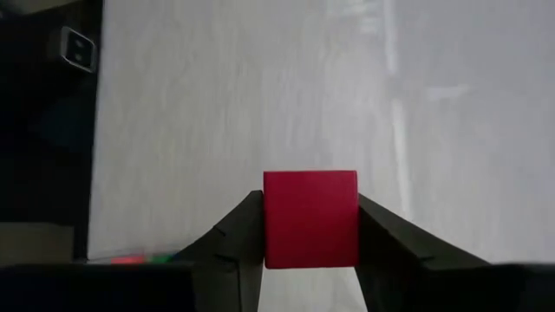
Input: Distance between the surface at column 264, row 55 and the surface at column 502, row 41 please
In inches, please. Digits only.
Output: 11.0
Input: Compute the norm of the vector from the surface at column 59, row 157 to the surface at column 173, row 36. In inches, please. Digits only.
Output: 9.2
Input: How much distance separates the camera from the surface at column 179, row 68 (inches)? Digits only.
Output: 15.0
